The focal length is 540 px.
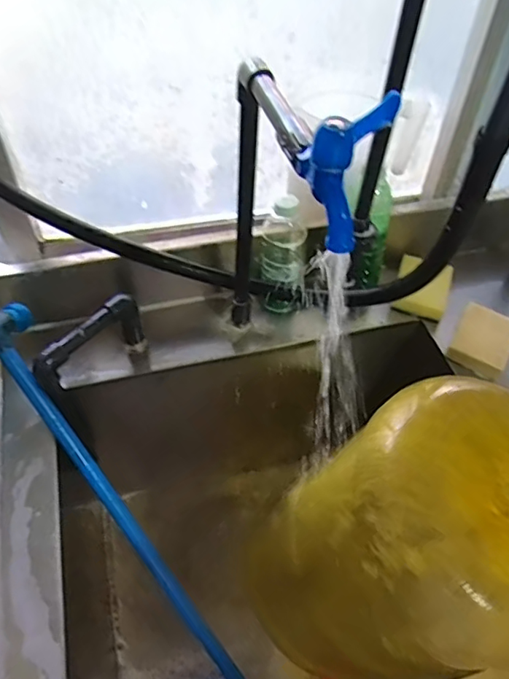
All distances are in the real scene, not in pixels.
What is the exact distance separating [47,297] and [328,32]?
53.0 centimetres

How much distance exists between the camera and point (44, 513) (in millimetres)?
595

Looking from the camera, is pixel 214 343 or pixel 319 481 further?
pixel 214 343

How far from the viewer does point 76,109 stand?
2.299ft

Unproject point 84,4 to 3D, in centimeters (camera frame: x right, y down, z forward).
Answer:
(-19.3, -38.1, 61.8)

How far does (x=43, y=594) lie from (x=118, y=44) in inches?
24.53

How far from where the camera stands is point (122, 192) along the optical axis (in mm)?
810

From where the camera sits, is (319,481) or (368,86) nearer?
(319,481)

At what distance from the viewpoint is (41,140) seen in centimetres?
72.2

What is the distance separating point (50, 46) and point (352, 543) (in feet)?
2.099

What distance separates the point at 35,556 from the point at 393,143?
707 mm

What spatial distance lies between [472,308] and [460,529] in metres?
0.414

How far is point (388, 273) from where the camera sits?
2.819ft

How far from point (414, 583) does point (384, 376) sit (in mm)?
445

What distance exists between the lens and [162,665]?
0.801 meters

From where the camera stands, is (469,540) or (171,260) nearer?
(469,540)

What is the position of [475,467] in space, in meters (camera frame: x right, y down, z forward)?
(0.198, 0.114, 0.481)

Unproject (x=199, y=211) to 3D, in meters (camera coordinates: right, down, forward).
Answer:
(-0.088, -0.204, 0.864)

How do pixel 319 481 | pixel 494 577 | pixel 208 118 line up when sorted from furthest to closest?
pixel 208 118
pixel 319 481
pixel 494 577

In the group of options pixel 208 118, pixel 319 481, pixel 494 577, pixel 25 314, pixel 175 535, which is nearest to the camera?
pixel 494 577

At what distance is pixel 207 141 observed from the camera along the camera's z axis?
78.2 centimetres

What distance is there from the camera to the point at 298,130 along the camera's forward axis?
42.5 centimetres

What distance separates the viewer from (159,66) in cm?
68.8
